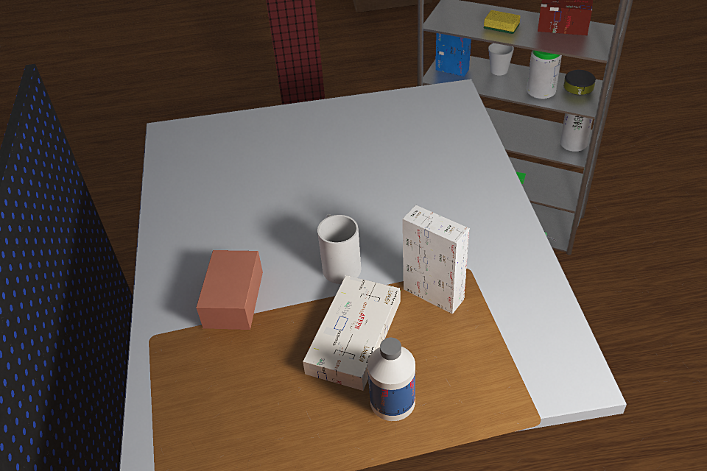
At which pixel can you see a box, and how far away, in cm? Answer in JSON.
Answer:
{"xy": [352, 332], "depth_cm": 119.1}

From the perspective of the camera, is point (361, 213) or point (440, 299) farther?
point (361, 213)

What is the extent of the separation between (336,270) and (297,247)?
4.98 inches

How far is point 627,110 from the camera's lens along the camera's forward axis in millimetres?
2918

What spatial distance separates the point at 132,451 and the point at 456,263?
1.871 feet

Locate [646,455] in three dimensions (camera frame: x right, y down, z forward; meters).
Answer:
(0.752, 0.565, 1.896)

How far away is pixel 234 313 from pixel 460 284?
1.237ft

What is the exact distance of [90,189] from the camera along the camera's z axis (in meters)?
2.77

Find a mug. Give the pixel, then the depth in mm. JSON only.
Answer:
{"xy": [339, 253], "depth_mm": 1258}

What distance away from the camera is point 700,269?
2.32m

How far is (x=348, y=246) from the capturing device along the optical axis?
1.25 metres

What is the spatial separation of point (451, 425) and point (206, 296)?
1.476 feet

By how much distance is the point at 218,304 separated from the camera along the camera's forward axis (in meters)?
1.22

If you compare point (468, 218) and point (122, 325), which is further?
point (122, 325)

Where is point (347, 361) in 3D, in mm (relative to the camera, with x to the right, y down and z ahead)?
(-9, 197, 1151)

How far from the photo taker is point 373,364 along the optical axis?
41.59 inches

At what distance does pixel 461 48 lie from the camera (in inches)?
84.03

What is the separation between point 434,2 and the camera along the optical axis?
11.842 ft

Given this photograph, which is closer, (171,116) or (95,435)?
(95,435)
